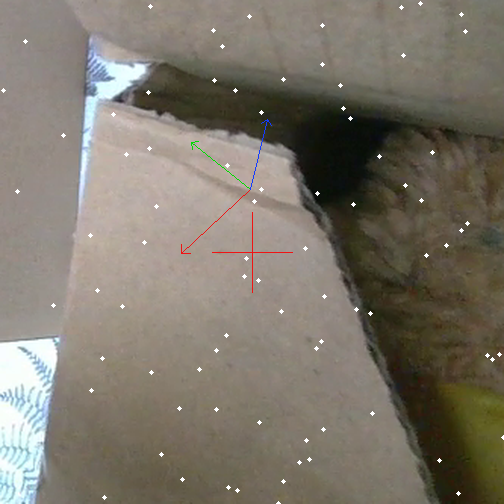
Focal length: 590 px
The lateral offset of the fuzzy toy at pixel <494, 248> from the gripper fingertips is 4.6 centimetres right.
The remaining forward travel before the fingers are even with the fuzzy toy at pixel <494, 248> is 0.8 centimetres.
